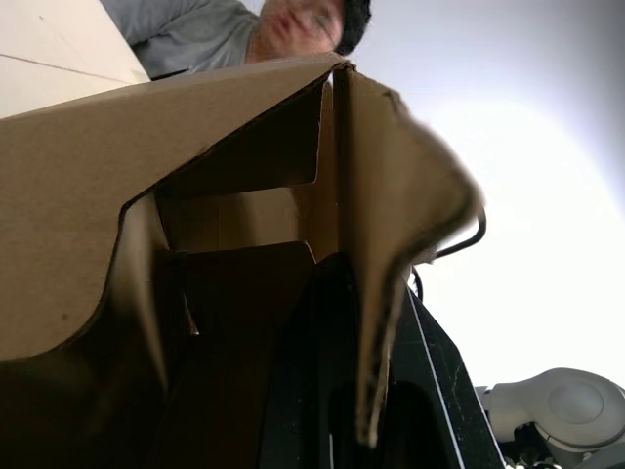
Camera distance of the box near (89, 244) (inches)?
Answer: 2.2 inches
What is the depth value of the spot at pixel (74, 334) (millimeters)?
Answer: 53 millimeters
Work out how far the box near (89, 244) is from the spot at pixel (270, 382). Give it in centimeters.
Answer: 3.5 centimeters
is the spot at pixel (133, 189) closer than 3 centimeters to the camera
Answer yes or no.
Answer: no
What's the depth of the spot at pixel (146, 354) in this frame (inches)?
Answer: 3.9 inches
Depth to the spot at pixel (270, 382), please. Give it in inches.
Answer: 2.4 inches
